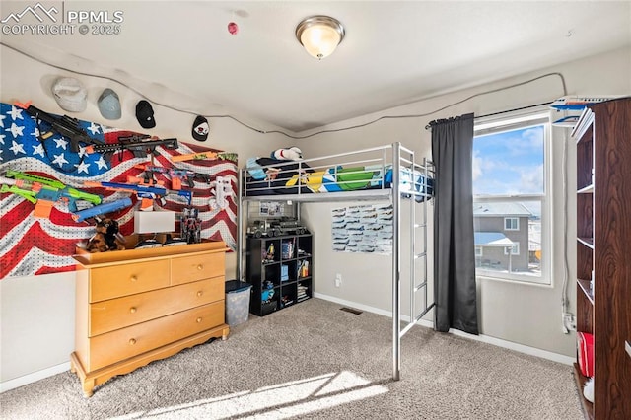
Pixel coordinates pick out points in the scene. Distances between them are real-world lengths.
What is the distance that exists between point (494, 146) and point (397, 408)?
8.01ft

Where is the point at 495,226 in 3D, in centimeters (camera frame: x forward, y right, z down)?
(259, 176, 16)

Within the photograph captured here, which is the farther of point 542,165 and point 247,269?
point 247,269

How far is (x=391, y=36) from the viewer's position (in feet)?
6.12

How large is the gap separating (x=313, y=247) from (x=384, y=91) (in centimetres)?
223

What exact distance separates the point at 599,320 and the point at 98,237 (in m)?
3.24

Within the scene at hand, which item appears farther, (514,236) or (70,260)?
(514,236)

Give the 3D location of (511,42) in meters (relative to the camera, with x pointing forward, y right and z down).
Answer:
(1.90, 1.41, -1.20)

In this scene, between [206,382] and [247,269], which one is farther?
[247,269]

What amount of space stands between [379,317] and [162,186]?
8.92 ft

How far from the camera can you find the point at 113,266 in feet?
6.25

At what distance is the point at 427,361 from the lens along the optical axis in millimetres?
2166

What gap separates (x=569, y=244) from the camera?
2.15m

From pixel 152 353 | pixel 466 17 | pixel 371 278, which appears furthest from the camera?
pixel 371 278

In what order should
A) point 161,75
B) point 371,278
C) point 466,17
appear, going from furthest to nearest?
point 371,278 > point 161,75 > point 466,17

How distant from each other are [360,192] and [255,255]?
1.62m

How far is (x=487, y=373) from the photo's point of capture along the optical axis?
2014mm

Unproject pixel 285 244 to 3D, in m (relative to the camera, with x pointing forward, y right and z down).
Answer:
(3.52, -0.40, 0.45)

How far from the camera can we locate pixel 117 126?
93.7 inches

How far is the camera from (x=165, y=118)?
2.67 meters

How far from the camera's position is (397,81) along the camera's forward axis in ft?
8.23

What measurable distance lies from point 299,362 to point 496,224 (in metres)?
2.24

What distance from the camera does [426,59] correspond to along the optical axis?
2141 mm
